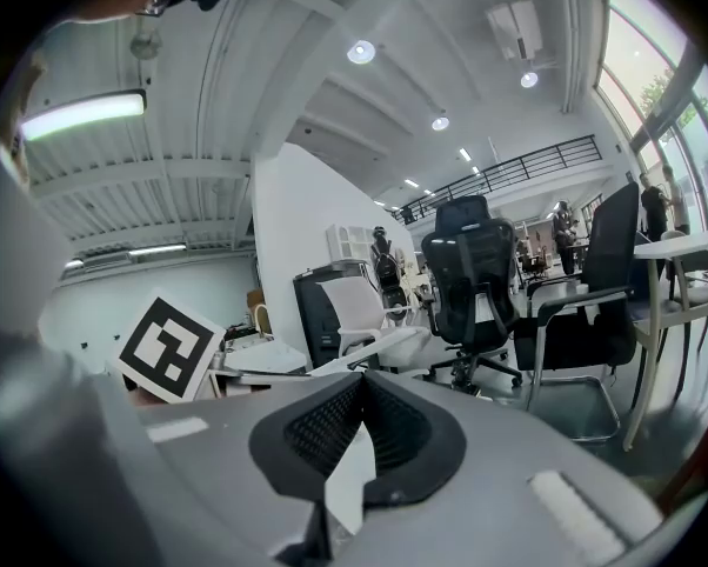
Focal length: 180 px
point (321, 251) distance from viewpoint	291.7 centimetres.
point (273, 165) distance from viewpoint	160.0 centimetres.
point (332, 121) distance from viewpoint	408.4 centimetres.
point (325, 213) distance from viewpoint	304.7 centimetres.
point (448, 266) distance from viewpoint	88.0 centimetres.
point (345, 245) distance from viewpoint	304.3 centimetres.
